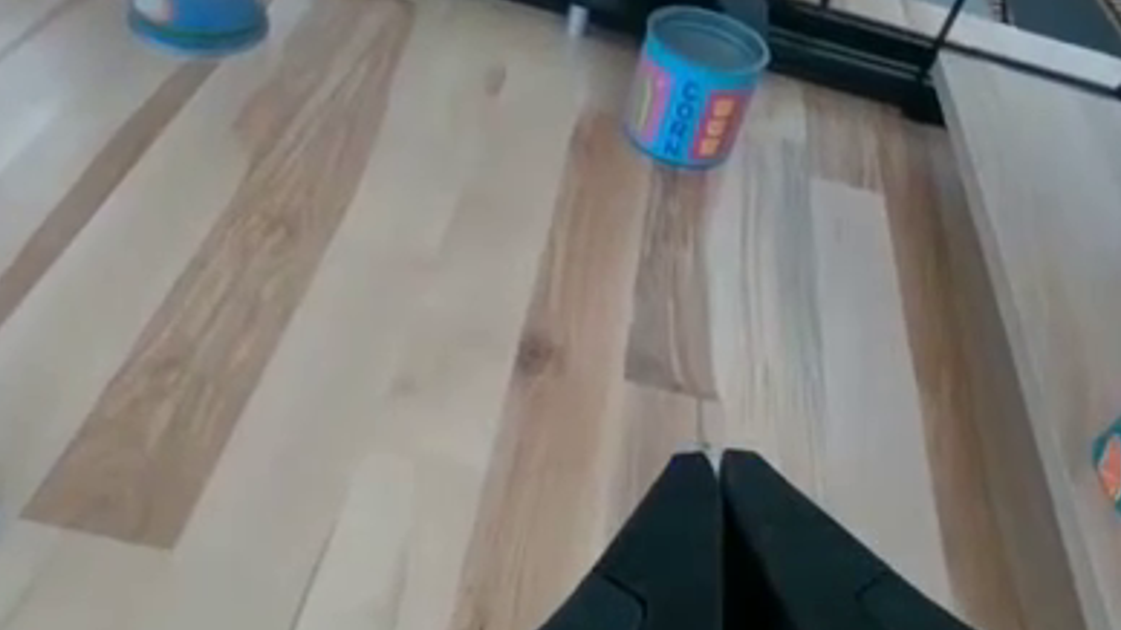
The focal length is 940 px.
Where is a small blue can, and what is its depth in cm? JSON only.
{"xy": [706, 53], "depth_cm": 50.7}
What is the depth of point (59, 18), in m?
0.47
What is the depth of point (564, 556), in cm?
32.8
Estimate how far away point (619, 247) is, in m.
0.45
